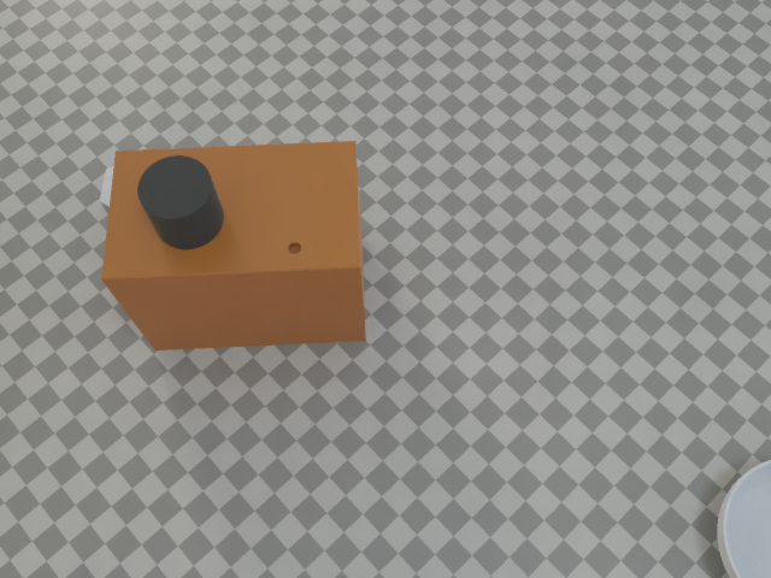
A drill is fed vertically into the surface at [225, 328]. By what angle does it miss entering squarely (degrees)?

90 deg

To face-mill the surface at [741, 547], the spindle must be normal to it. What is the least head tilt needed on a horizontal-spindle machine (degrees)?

90 deg

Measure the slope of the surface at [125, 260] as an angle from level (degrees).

0 deg

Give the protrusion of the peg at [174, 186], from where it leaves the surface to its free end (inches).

1 in

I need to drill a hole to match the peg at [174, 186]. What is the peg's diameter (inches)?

1 in

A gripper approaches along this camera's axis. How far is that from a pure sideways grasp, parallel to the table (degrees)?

65 deg

